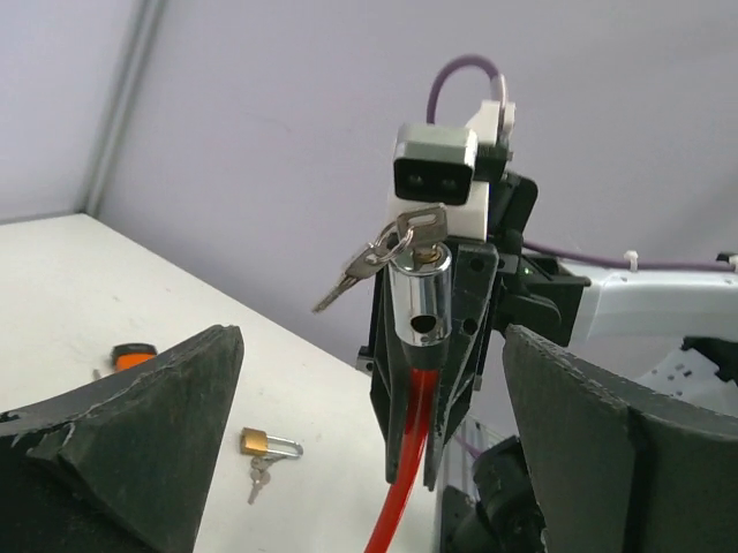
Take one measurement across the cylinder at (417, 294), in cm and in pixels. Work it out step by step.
Actual size ~ 2.3 cm
Opposite edges: (392, 294), (450, 294)
Size in the image = 450 - 392 = 58 px
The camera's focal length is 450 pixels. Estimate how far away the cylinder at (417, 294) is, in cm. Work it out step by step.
Distance from the camera = focal length * actual size / size in the image = 450 * 2.3 / 58 = 17.8 cm
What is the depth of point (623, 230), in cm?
67.3
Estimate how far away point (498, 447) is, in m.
0.478
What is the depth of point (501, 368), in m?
0.765
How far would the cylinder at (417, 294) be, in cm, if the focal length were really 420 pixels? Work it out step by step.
Distance from the camera = focal length * actual size / size in the image = 420 * 2.3 / 58 = 16.7 cm
